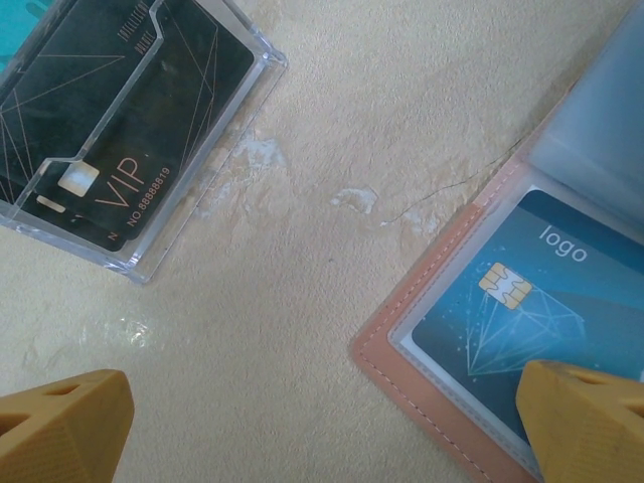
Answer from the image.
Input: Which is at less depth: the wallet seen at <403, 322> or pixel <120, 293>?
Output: wallet seen at <403, 322>
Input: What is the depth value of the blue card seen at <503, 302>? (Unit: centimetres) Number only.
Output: 10.3
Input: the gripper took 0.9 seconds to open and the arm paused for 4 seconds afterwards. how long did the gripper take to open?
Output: it took 0.9 seconds to open.
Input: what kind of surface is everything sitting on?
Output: it's a beige, lightly textured surface with some worn, scuffed patches.
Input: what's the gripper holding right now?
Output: nothing, the jaws are open
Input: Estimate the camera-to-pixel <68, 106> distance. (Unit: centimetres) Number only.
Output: 12.2
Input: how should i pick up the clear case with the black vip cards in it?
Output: grip it gently by its outer edges and keep it level so the cards don't slide out.
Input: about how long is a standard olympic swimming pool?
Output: 50 metres
